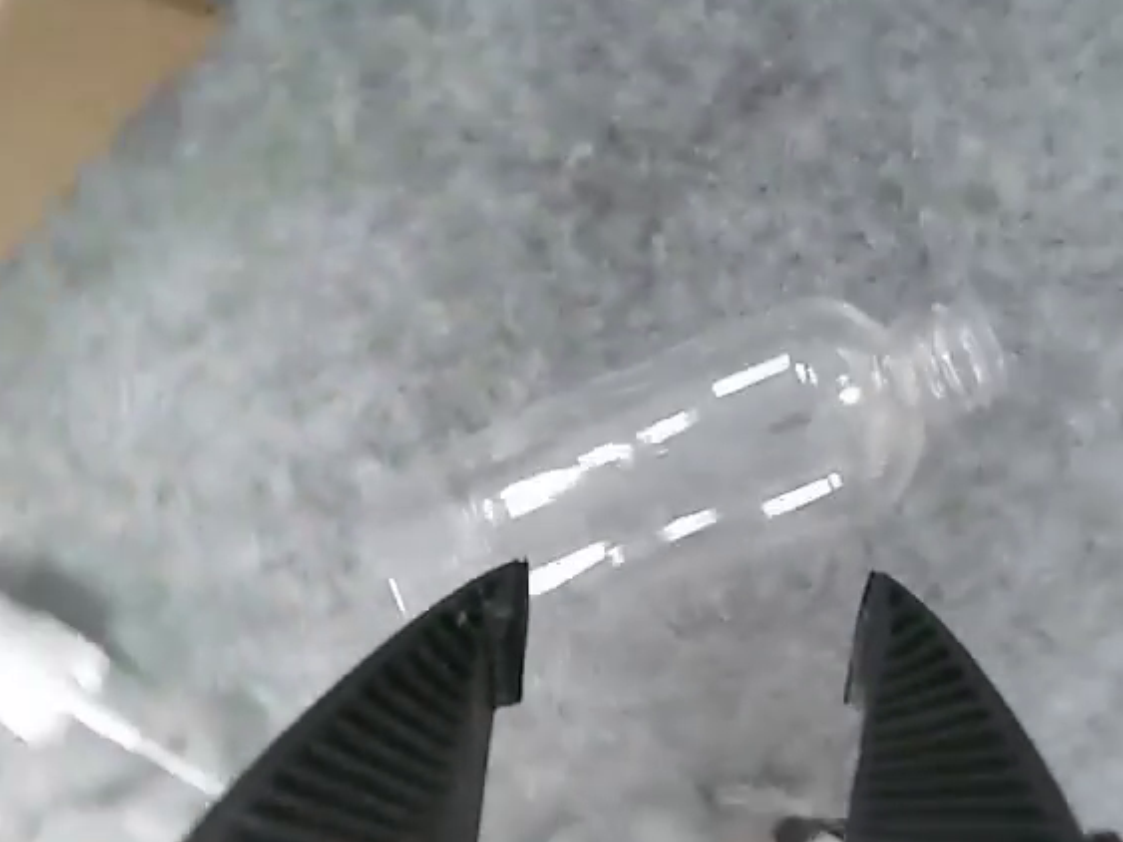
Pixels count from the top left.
Operator: The length of the bottle seen at x=776, y=429 is what? Answer in cm.
Robot: Approximately 14.0 cm.
Operator: In the actual world, the cardboard box seen at x=82, y=46 is how far from the bottle seen at x=776, y=429? Answer in cm.
Robot: I get 14.8 cm.
Operator: Give me the width of the bottle seen at x=776, y=429, please. Answer in cm.
Robot: About 4.5 cm, judging by the image.
Operator: Can you tell how far the cardboard box seen at x=82, y=46 is from the camera? Answer in cm.
Robot: Around 16.3 cm.
